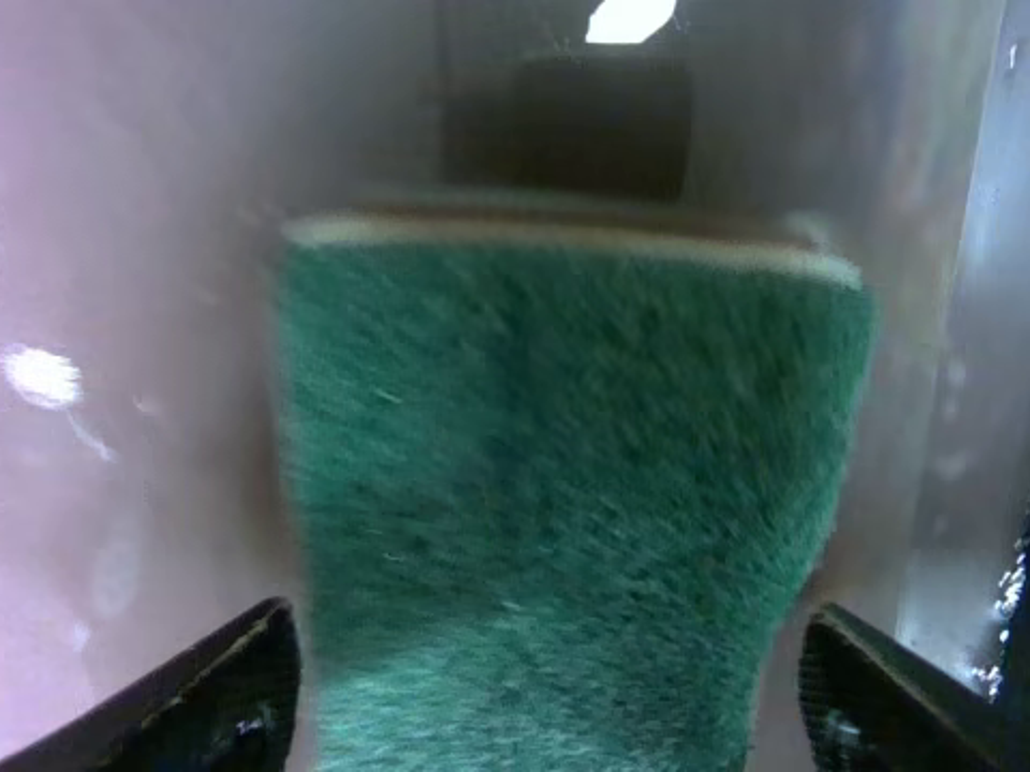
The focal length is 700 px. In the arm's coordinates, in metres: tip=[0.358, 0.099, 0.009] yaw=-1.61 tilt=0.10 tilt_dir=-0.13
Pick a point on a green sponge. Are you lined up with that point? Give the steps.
Green sponge: at (569, 387)
Spot straight below the gripper: (546, 638)
Gap right in the picture ≈ 0.002 m
Gap up in the picture ≈ 0.040 m
Picture right, in the arm's axes = (cos(yaw), sin(yaw)) = (cos(-1.61), sin(-1.61)) = (-0.039, -0.999)
Picture up, in the arm's axes = (-sin(yaw), cos(yaw)) = (0.999, -0.039)
Move = gap right * picture right + gap up * picture up = 0.002 * (-0.039, -0.999) + 0.040 * (0.999, -0.039) = (0.040, -0.004) m
New position = tip + move = (0.358, 0.099) + (0.040, -0.004) = (0.398, 0.095) m
Length of the move = sqrt(0.040^2 + (-0.004)^2) = 0.040 m
Lined up (within 0.02 m)? 0.040 >= 0.02, so no
